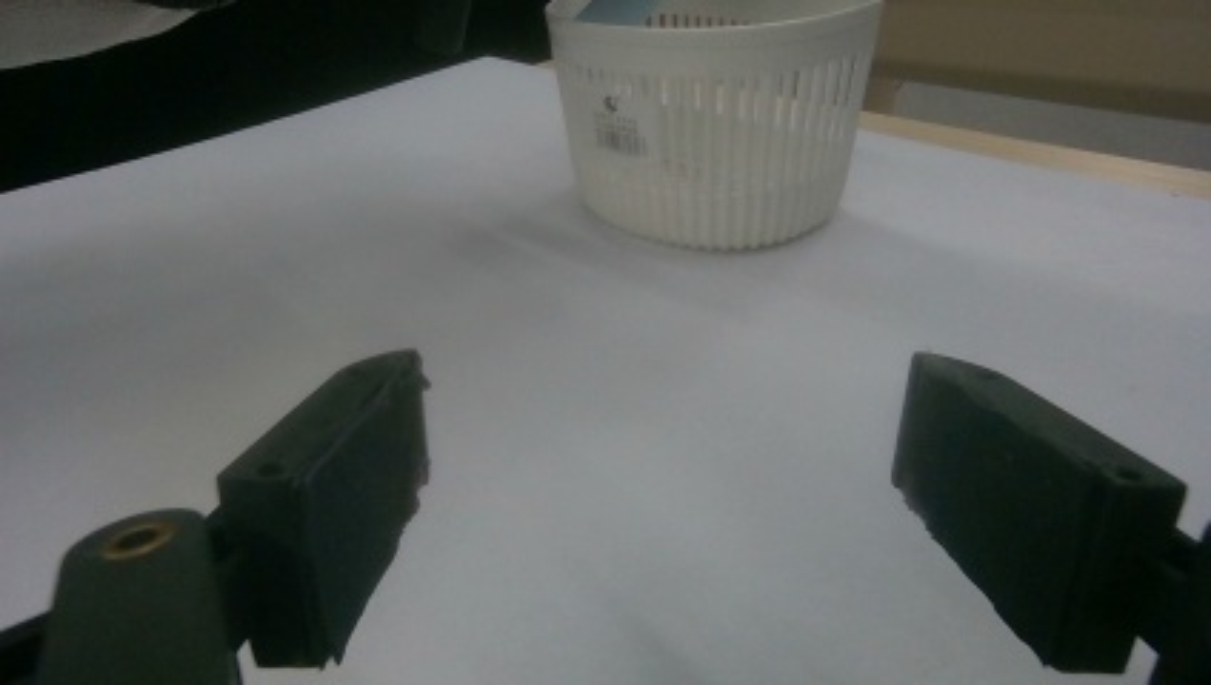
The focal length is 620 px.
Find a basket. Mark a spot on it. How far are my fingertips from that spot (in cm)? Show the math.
Where the fingertips would meet: at (653, 378), depth ≈ 11.2 cm
Basket: at (715, 121), depth ≈ 26.2 cm
Forward = object depth - fingertip depth = 26.2 - 11.2 = 15.0 cm
Right of the fingertips ≈ 3.8 cm
Down from the fingertips ≈ -10.0 cm
Distance = sqrt(forward^2 + right^2 + down^2) = sqrt(15.0^2 + 3.8^2 + (-10.0)^2) = 18.4 cm
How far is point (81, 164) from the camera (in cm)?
52.1
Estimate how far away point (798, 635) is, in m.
0.156
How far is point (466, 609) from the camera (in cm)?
16.8
